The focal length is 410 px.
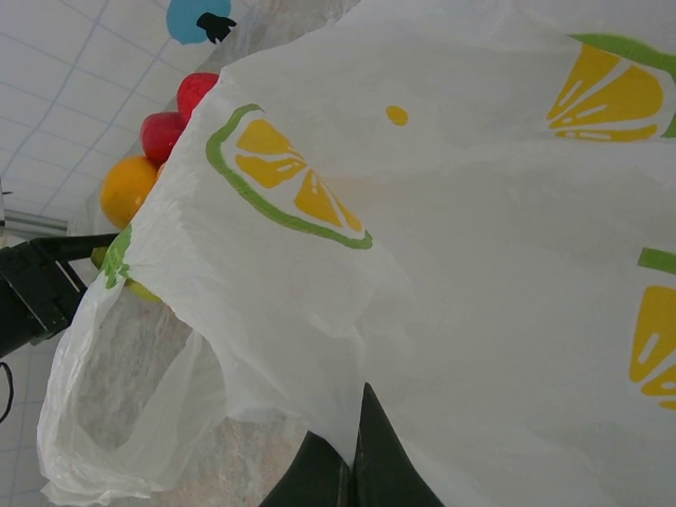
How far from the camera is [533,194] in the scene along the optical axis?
0.676 feet

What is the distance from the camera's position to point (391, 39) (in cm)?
23.5

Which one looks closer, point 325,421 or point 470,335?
point 325,421

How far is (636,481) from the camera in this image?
0.520ft

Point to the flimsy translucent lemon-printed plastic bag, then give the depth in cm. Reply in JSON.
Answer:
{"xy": [475, 264], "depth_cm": 21.6}

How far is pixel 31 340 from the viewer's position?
0.296m

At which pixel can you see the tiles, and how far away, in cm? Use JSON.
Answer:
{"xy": [63, 63], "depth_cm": 50.0}

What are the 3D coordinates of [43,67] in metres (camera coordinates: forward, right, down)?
(0.500, -0.365, -0.229)

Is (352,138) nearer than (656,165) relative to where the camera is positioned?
No

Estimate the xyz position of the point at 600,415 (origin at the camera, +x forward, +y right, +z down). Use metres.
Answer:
(0.170, 0.108, 0.067)

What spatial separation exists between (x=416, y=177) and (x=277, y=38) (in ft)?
0.835

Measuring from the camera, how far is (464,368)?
0.679 feet

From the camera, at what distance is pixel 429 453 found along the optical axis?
204mm

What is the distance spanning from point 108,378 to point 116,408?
0.051 m

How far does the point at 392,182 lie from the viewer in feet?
0.800

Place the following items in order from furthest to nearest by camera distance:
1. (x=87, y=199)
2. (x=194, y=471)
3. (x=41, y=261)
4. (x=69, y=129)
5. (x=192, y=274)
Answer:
(x=87, y=199) → (x=69, y=129) → (x=194, y=471) → (x=41, y=261) → (x=192, y=274)

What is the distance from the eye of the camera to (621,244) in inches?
7.11

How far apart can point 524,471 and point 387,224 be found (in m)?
0.138

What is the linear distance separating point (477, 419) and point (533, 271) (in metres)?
0.076
